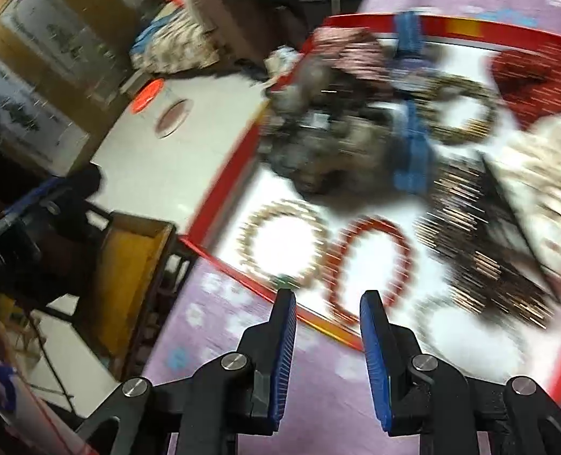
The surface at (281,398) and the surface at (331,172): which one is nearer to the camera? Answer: the surface at (281,398)
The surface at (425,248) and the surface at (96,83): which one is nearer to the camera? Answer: the surface at (425,248)
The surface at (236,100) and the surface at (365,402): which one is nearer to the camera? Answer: the surface at (365,402)
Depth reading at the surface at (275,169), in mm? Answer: 198 mm
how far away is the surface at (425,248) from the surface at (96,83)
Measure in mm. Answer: 3523 mm
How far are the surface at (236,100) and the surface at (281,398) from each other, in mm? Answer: 1937 mm
